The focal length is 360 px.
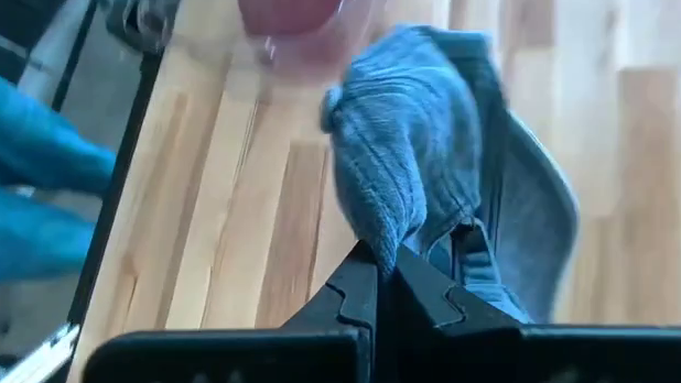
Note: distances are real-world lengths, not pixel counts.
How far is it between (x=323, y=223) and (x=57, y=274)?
2.210ft

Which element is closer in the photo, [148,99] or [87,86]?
[148,99]

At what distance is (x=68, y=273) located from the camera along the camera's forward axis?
2.345 feet

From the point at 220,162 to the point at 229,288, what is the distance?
12.2 centimetres

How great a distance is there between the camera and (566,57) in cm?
28.3

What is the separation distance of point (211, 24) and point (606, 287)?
44.9 cm

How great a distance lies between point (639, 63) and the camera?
10.49 inches

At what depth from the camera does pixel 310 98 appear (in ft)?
1.123

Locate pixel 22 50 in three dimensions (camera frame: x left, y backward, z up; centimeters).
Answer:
(158.6, -181.3, 70.6)

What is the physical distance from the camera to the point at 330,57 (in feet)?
1.145

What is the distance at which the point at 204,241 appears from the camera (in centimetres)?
33.5

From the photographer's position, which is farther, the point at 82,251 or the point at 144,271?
the point at 82,251

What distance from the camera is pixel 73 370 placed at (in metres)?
0.337

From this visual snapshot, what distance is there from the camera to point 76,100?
1.741 metres

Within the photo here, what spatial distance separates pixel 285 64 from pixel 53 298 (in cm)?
162.8

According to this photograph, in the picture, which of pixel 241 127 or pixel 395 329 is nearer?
pixel 395 329

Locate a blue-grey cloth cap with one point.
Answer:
(431, 181)

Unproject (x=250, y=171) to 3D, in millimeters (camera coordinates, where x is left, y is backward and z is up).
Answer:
(84, -340, 19)
